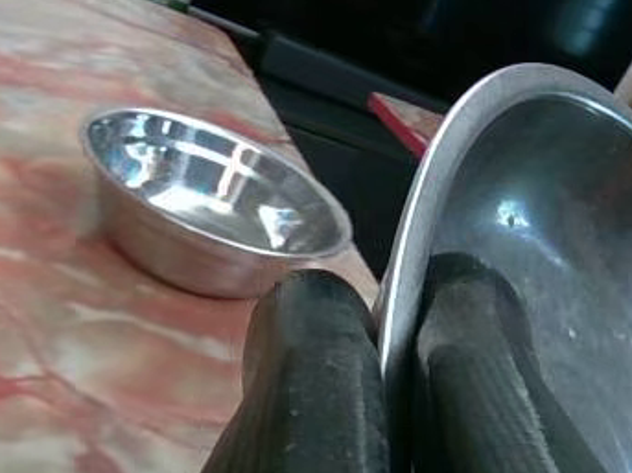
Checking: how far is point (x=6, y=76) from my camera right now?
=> 507 mm
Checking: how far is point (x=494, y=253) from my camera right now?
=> 165 mm
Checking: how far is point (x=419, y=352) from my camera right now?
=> 83 mm
